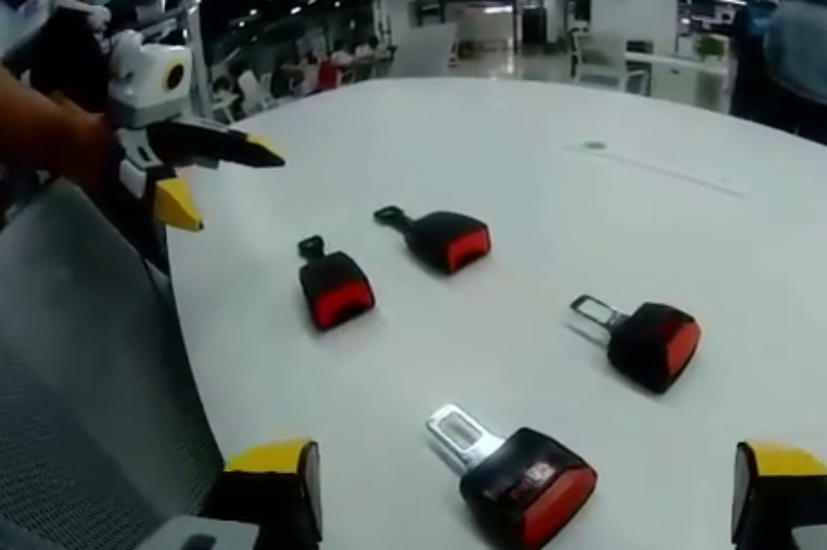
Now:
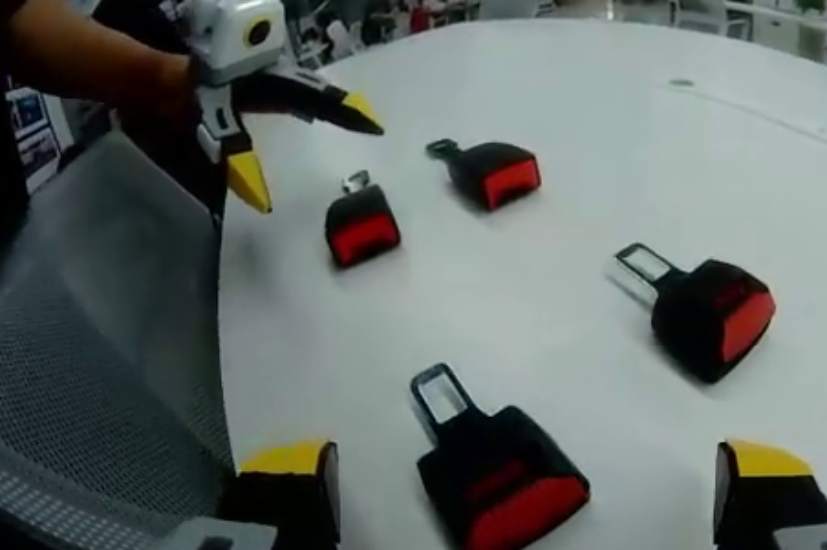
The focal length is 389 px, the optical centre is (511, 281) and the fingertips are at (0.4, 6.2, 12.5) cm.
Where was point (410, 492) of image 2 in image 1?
[449, 513]
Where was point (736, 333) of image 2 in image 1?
[675, 355]
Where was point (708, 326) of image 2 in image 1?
[655, 351]
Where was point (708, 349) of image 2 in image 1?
[657, 369]
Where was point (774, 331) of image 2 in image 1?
[702, 351]
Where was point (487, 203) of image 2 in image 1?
[447, 267]
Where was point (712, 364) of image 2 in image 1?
[661, 380]
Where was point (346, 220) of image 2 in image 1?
[323, 286]
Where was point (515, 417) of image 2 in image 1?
[529, 435]
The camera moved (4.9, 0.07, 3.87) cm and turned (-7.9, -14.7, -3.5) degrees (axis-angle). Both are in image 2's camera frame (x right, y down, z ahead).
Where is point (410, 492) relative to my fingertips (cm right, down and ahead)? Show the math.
In image 1: (449, 513)
Lens distortion: large, but it mostly cancels out here
Corrected for the turn = (449, 513) rotated by (7.9, 14.7, 3.5) degrees = (539, 442)
Disparity in x = 539 - 410 = 129 px
Pixels from centre = 539 - 511 = 28 px
Depth = (focal length * move right - pixels from centre * move ahead) / disparity = (389 * 4.9 - 28 * 3.87) / 129 = (1906.1 - 108.36) / 129 = 1797.74 / 129 = 13.9 cm
Right of the camera ≈ -4.2 cm
Down from the camera ≈ 8.7 cm
From the fingertips = (right, down, depth) - fingertips = (-4.2, 8.7, 13.9) - (0.4, 6.2, 12.5) = (-4.6, 2.5, 1.4) cm
Would the fingertips close on that exact spot? no
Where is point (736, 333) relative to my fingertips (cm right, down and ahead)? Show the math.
In image 1: (675, 355)
Lens distortion: too large to triangulate
Depth by eye ≈ 14.8 cm
Right of the camera ≈ 9.8 cm
Down from the camera ≈ 2.3 cm
From the fingertips = (right, down, depth) - fingertips = (9.8, 2.3, 14.8) - (0.4, 6.2, 12.5) = (9.4, -3.9, 2.3) cm
Would the fingertips close on that exact spot? no
